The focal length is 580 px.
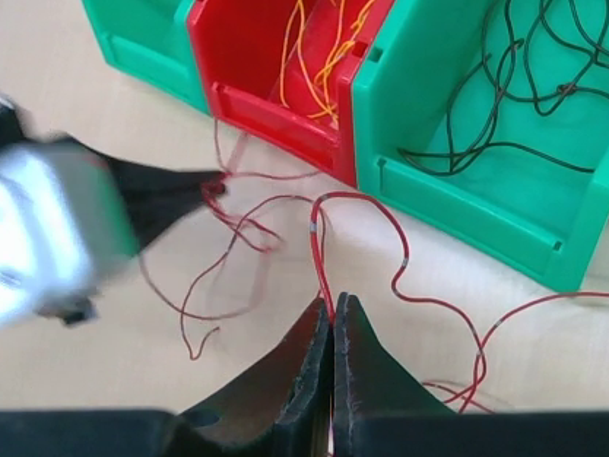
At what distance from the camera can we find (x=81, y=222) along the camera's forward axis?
6.44 inches

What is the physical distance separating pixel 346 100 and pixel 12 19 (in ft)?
1.489

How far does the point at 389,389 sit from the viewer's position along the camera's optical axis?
0.278 ft

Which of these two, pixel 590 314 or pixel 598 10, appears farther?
pixel 598 10

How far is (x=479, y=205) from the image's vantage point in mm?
255

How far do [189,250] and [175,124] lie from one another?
0.097 meters

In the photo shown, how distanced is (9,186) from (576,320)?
0.774 feet

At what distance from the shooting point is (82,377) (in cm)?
42.5

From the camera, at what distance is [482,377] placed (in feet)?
0.913

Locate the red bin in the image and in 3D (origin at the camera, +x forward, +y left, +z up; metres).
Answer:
[230, 43], at (0.347, 0.043, 0.110)

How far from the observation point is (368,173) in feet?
0.947

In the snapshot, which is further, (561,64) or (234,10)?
(234,10)

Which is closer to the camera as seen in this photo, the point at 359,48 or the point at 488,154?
the point at 359,48

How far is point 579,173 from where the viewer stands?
10.72 inches

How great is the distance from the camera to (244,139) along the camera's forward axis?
0.391 meters

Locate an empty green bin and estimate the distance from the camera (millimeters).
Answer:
(127, 3), 423 millimeters

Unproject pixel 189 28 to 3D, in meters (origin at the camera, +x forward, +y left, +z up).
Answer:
(0.329, 0.064, 0.111)

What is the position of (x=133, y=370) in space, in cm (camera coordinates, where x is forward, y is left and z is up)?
(40.1, 11.5, -9.6)

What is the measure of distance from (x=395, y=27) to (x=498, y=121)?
0.085m
